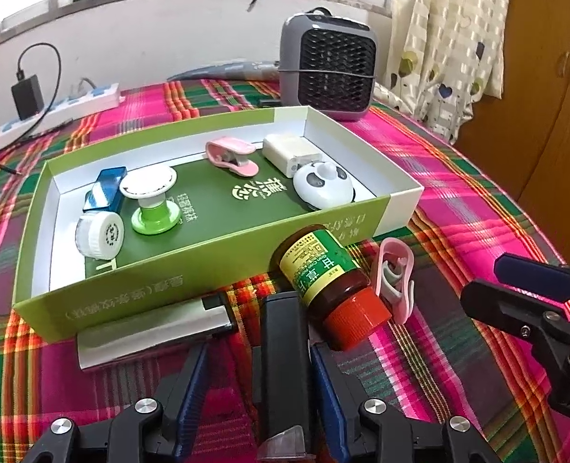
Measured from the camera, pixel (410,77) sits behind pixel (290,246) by 43.0 cm.
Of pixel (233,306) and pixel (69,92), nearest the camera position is pixel (233,306).
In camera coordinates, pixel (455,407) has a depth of 10.8 cm.
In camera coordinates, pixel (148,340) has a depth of 11.1 cm.
